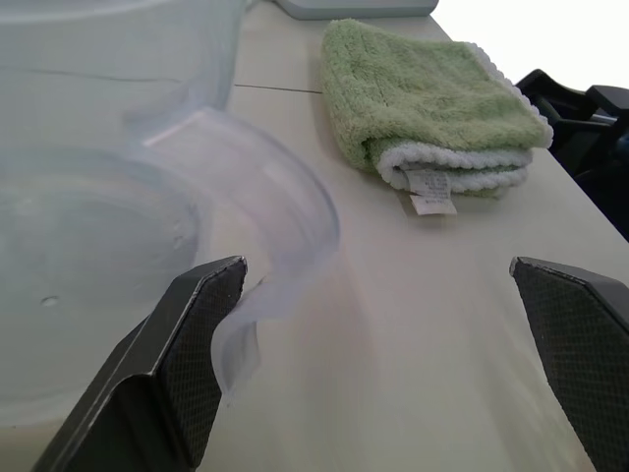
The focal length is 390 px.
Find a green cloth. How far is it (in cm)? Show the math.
Location: (423, 109)
Opposite edges: (321, 93), (551, 140)
Size in pixels = √((551 - 321)² + (140 - 93)²) = 235 px
Real size ≈ 13.8 cm
Distance = focal length × real size / size in pixels = 390 × 13.8 / 235 = 22.9 cm
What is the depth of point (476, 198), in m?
0.242
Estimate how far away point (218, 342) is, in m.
0.077
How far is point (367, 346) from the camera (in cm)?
15.0
